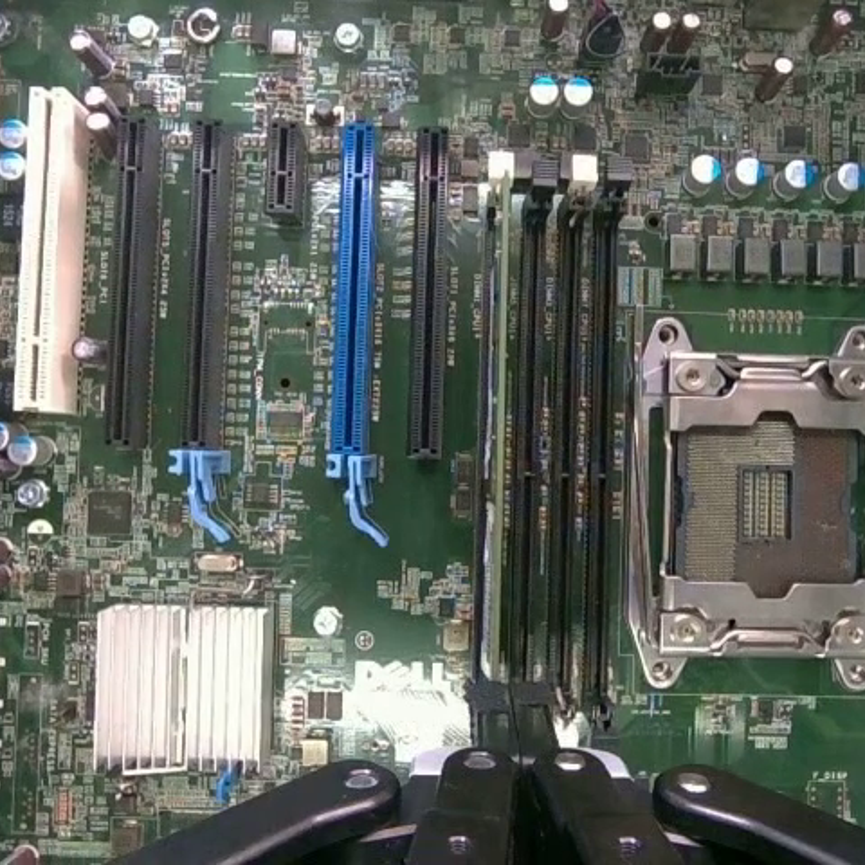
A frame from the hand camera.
Q1. Does the heatsink at pixel (181,674) surpass 0.02 m in width? Answer in JSON.
A1. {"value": true}

